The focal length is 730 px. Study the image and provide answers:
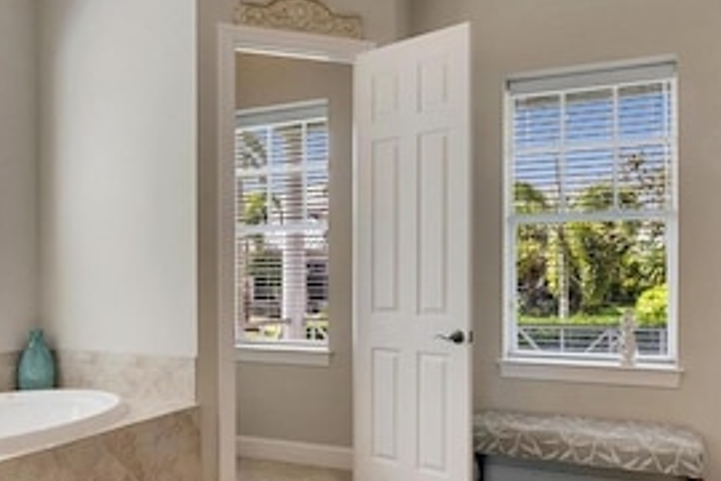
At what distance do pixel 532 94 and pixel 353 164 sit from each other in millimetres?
1027

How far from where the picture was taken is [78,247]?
12.4ft

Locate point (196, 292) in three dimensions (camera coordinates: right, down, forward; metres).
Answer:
(-0.81, 0.26, 3.50)

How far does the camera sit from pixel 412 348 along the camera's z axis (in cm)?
355

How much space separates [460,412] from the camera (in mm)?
3358

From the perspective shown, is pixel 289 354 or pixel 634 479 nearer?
pixel 634 479

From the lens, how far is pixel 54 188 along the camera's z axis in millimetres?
3863

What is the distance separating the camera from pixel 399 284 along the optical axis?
363cm

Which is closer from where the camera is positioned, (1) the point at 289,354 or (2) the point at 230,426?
(2) the point at 230,426

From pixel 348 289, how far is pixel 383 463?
3.72 feet

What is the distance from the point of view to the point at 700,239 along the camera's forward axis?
3670 mm

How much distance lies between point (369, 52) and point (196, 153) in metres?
1.07

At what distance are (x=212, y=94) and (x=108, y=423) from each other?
164 centimetres

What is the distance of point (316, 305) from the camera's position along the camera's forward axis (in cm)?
454

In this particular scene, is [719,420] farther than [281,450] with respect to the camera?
No

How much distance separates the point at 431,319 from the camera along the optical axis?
348 cm

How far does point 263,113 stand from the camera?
4635mm

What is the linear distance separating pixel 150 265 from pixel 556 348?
217 centimetres

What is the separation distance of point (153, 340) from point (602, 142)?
8.28 feet

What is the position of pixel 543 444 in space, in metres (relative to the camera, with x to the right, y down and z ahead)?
(0.84, 0.97, 3.45)

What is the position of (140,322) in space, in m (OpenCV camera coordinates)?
(-1.13, 0.42, 3.62)
